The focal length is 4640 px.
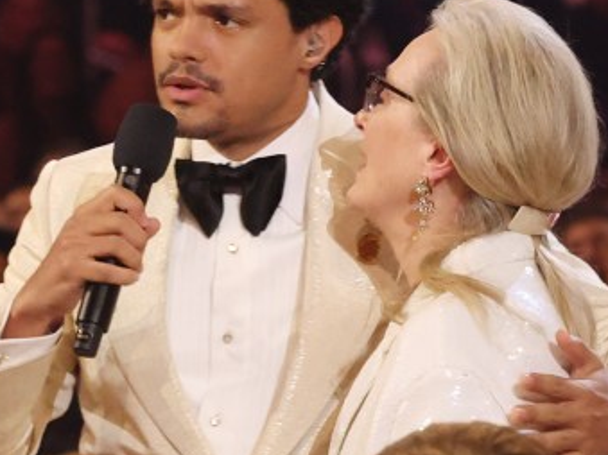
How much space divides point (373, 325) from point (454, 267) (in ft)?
1.59

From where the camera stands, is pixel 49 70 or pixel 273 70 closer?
pixel 273 70

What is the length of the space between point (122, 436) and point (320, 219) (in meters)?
0.37

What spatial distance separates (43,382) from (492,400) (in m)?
0.72

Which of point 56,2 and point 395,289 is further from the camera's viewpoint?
point 56,2

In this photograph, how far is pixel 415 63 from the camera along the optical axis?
17.6 feet

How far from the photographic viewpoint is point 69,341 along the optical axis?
568 cm

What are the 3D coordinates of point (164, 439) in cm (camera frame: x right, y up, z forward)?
(-17, -26, 567)

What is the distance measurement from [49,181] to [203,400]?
0.37 metres

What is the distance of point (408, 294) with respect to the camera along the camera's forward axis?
561 centimetres

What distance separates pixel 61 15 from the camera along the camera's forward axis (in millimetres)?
15291

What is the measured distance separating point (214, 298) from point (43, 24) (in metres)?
9.22

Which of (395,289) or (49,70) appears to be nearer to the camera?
(395,289)

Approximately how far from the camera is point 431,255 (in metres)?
5.28

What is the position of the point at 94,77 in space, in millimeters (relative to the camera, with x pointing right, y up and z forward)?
(-696, 497, 15382)

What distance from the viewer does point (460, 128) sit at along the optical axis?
17.2ft

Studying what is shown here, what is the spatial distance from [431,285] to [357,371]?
1.41 feet

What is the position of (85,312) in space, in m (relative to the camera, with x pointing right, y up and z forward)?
(-0.24, -0.09, 5.15)

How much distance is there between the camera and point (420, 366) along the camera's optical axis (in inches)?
199

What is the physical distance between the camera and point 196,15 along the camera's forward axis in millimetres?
5829

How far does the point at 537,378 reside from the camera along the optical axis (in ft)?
16.6
